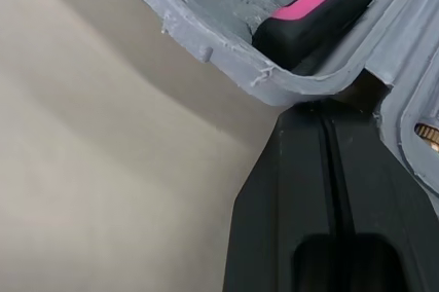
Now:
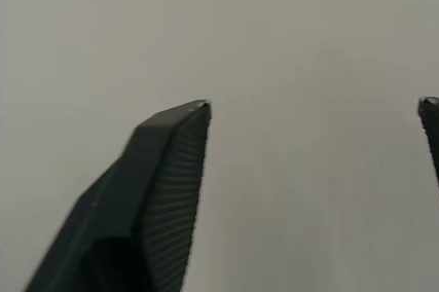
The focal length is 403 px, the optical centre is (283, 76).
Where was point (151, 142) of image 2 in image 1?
on the gripper
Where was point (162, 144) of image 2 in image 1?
on the gripper
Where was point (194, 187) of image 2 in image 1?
on the gripper
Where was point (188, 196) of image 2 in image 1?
on the gripper
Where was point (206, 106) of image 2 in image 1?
on the gripper
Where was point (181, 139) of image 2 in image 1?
on the gripper
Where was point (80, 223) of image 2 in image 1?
on the gripper
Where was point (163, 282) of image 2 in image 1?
on the gripper
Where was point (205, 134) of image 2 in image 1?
on the gripper
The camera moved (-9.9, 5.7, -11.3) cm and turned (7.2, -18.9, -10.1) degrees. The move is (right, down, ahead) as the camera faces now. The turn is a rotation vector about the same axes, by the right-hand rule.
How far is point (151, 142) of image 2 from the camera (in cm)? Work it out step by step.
Match in image 1: it moves with the camera, so can't triangulate
Depth by eye ≈ 7.2 cm
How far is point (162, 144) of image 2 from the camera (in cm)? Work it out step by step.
Match in image 1: it moves with the camera, so can't triangulate
Depth by eye ≈ 7.1 cm
